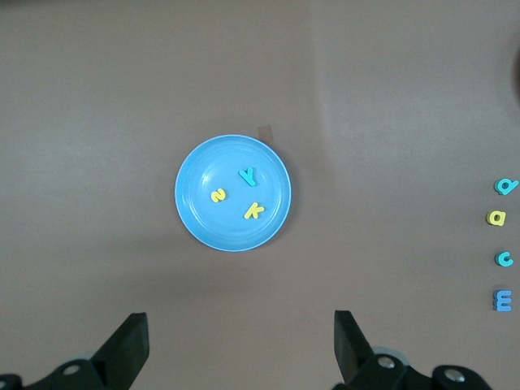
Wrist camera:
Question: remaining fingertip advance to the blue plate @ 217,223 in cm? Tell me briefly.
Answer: Roughly 39.1 centimeters ahead of the tips.

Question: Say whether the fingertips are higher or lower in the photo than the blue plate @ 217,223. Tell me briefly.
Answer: The fingertips are lower in the photo.

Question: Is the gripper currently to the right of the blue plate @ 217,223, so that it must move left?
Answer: yes

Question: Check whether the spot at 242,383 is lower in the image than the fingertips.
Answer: Yes.

